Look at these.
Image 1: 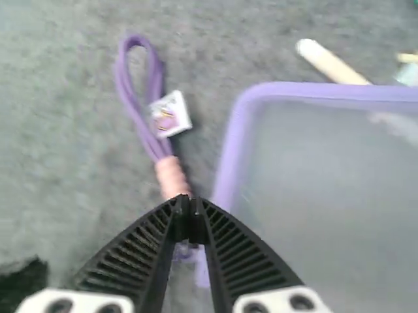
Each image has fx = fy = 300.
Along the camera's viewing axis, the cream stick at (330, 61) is 19.9 centimetres out.
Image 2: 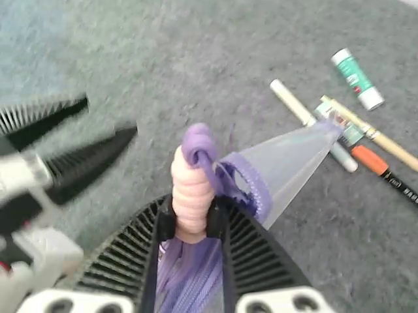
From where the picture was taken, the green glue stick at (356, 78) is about 33.3 centimetres away.
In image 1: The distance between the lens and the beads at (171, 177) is 19.2 centimetres.
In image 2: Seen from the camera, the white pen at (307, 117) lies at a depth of 33.0 centimetres.
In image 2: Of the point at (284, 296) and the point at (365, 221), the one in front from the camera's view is the point at (284, 296).
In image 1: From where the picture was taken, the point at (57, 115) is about 24.9 centimetres away.
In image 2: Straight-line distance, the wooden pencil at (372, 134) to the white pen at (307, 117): 7.0 centimetres.
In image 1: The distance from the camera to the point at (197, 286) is 18.4 centimetres.
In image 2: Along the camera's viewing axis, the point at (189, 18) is 37.7 centimetres out.
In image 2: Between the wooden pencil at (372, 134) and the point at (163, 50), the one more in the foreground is the wooden pencil at (372, 134).
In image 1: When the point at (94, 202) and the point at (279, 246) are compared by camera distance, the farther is the point at (94, 202).
